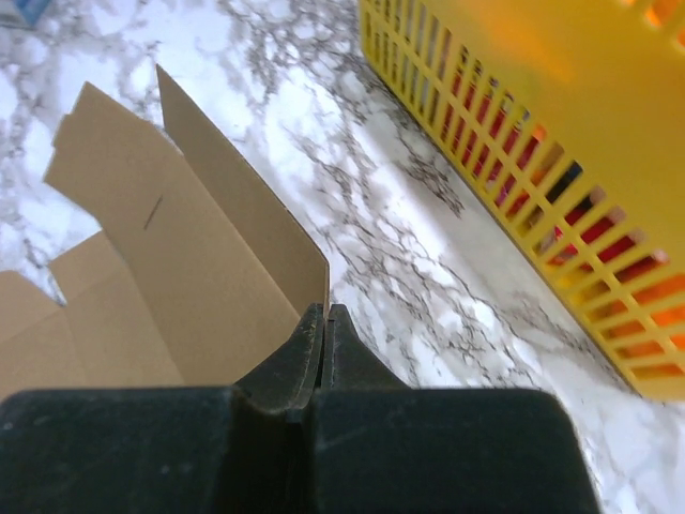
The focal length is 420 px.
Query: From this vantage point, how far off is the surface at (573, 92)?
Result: Looks like 20.9 centimeters.
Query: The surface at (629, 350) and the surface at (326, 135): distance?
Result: approx 28.1 centimeters
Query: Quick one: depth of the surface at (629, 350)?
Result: It's 26.6 centimeters away.
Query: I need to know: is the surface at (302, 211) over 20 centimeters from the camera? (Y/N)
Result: Y.
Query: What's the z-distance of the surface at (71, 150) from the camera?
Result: That's 32.5 centimeters.
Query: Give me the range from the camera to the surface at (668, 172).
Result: I'd say 18.5 centimeters.
